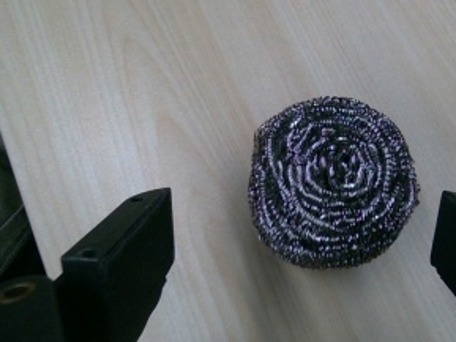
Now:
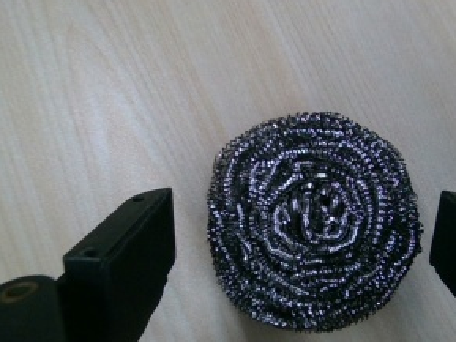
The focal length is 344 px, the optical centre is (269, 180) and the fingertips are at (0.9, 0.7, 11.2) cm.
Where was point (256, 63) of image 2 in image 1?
[280, 68]
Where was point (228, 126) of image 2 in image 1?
[257, 118]
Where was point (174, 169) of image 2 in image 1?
[213, 152]
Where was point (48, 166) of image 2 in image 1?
[105, 151]
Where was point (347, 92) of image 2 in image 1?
[354, 91]
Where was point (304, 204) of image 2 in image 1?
[329, 160]
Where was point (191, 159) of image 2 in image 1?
[227, 144]
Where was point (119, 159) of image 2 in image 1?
[167, 145]
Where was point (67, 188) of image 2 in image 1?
[121, 169]
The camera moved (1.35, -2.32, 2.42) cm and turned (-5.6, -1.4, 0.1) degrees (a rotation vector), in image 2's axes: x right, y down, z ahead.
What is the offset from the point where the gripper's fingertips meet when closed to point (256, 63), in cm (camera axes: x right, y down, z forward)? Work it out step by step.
Same point in image 1: (280, 68)
Lens distortion: small
With the camera's turn undone = (280, 68) rotated by (5.6, 1.4, -0.1) degrees = (289, 29)
Parallax in y = 29 - 63 = -34 px
Pixels from centre = 29 - 180 = -151 px
Depth = (focal length * move down - pixels from centre * move ahead) / parallax = (344 * (-2.32) - (-151) * 2.42) / (-34) = (-798.08 - (-365.42)) / (-34) = -432.66 / (-34) = 12.7 cm
Right of the camera = (x - centre x) * depth / focal length = (256 - 269) * 12.7 / 344 = -0.5 cm
Down from the camera = (y - centre y) * depth / focal length = (63 - 180) * 12.7 / 344 = -4.3 cm
From the fingertips = (right, down, depth) - fingertips = (-0.5, -4.3, 12.7) - (0.9, 0.7, 11.2) = (-1.4, -5.0, 1.5) cm
If I closed now, would that point be between the fingertips? no
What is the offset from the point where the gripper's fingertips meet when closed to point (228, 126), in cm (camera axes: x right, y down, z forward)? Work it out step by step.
Same point in image 1: (257, 118)
Lens distortion: small
With the camera's turn undone = (257, 118) rotated by (5.6, 1.4, -0.1) degrees = (265, 83)
Parallax in y = 83 - 126 = -43 px
Pixels from centre = 83 - 180 = -97 px
Depth = (focal length * move down - pixels from centre * move ahead) / parallax = (344 * (-2.32) - (-97) * 2.42) / (-43) = (-798.08 - (-234.74)) / (-43) = -563.34 / (-43) = 13.1 cm
Right of the camera = (x - centre x) * depth / focal length = (228 - 269) * 13.1 / 344 = -1.6 cm
Down from the camera = (y - centre y) * depth / focal length = (126 - 180) * 13.1 / 344 = -2.1 cm
From the fingertips = (right, down, depth) - fingertips = (-1.6, -2.1, 13.1) - (0.9, 0.7, 11.2) = (-2.5, -2.8, 1.9) cm
If I closed now, would that point be between the fingertips? no
